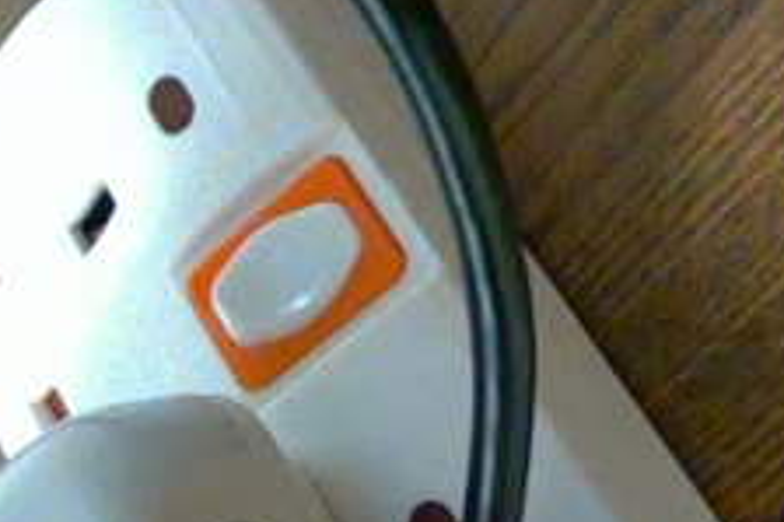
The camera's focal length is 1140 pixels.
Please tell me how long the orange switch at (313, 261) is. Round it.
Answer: 2cm
